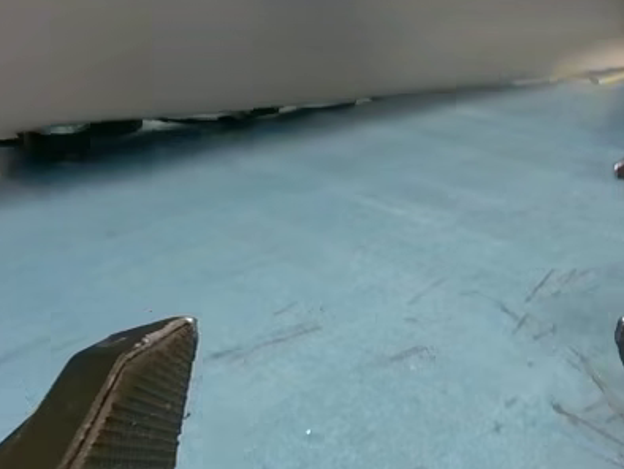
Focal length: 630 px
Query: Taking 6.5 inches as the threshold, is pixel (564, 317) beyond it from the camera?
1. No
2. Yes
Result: 2. Yes
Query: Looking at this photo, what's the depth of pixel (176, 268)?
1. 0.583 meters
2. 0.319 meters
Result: 2. 0.319 meters
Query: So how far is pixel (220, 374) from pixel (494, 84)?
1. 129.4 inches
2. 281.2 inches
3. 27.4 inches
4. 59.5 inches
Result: 3. 27.4 inches
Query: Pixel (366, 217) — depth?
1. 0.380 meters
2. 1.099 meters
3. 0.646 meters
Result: 1. 0.380 meters
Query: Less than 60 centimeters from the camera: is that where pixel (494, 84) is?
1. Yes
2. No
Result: 2. No
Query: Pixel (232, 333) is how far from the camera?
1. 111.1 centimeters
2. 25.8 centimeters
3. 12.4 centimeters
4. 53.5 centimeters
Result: 2. 25.8 centimeters
